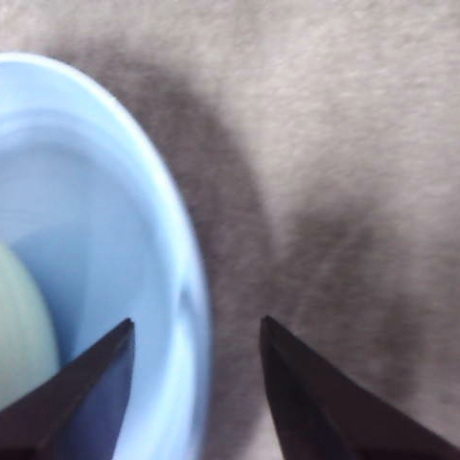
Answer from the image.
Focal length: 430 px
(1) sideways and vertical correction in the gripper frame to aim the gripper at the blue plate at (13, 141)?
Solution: You'd move 7.7 cm to the left and 4.0 cm up.
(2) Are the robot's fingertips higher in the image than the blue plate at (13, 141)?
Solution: No.
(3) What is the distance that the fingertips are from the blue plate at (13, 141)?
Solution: The blue plate at (13, 141) is 11.8 cm away.
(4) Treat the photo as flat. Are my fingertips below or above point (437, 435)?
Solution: The fingertips appear above point (437, 435) in the photo.
